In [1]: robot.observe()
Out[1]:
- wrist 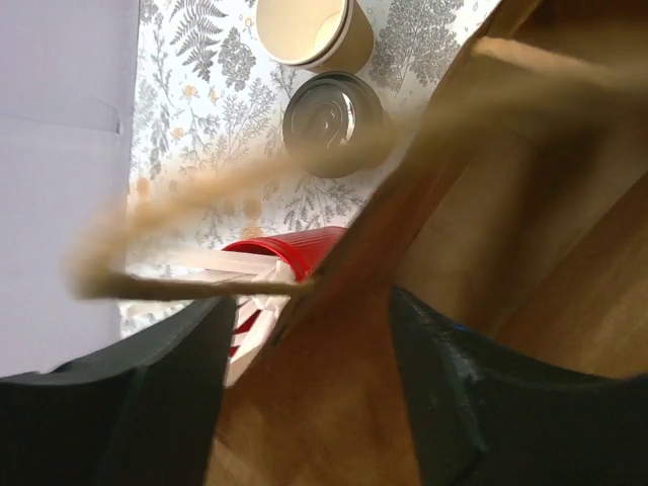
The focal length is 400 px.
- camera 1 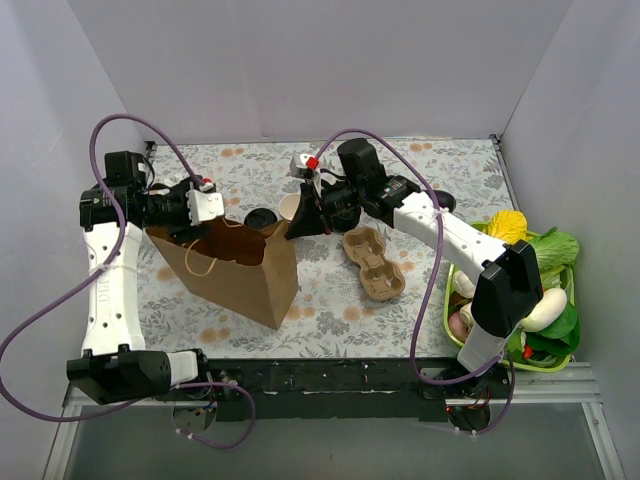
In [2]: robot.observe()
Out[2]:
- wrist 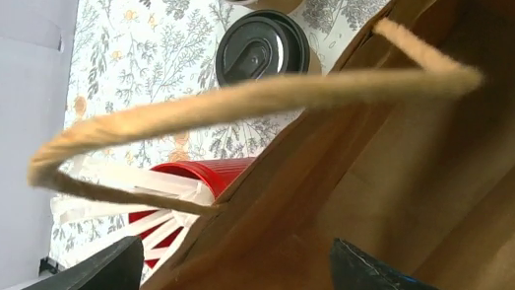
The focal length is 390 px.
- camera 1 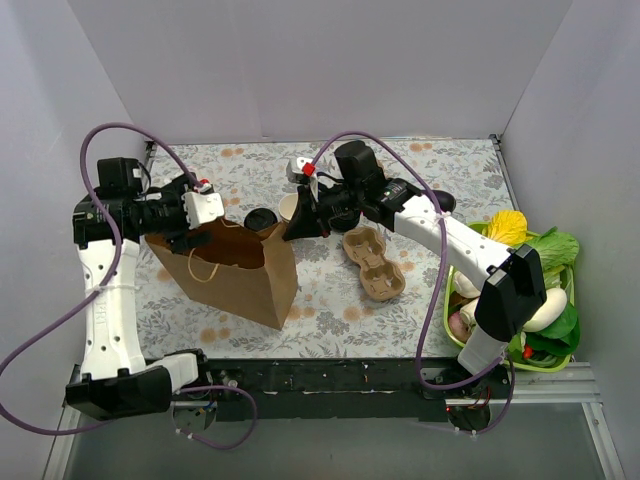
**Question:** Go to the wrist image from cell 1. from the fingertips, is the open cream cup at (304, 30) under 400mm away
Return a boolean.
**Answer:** true

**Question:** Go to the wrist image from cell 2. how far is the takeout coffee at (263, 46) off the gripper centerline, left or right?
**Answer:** 20mm right

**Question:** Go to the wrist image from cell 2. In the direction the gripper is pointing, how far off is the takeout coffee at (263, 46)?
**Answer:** 230mm

